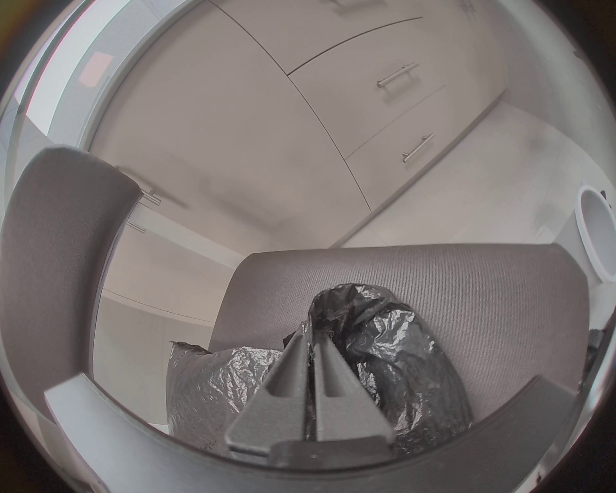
the surface at (216, 205) distance from lens: 32.9 cm.
the surface at (412, 111) distance from lens: 32.7 cm.
the surface at (229, 183) distance from lens: 31.1 cm.
the surface at (309, 143) distance from lens: 31.6 cm.
the surface at (288, 136) distance from lens: 29.3 cm.
the surface at (261, 208) distance from lens: 37.8 cm.
distance between the surface at (288, 136) and the surface at (261, 208): 17.0 cm.
distance camera to the surface at (293, 151): 31.8 cm.
